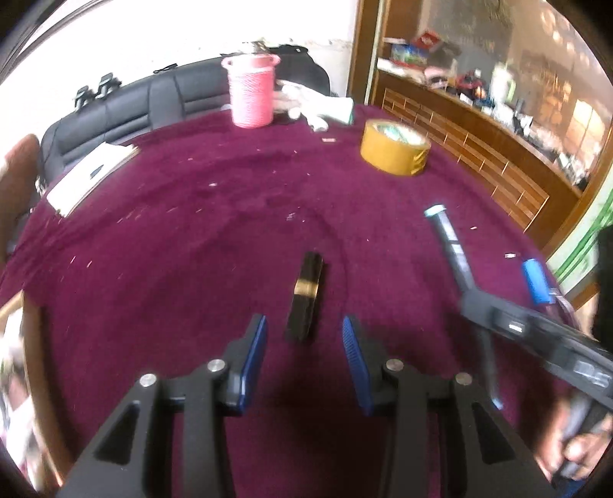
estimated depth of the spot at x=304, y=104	406mm
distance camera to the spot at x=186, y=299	176mm
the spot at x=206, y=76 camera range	919mm
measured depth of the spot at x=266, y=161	311mm
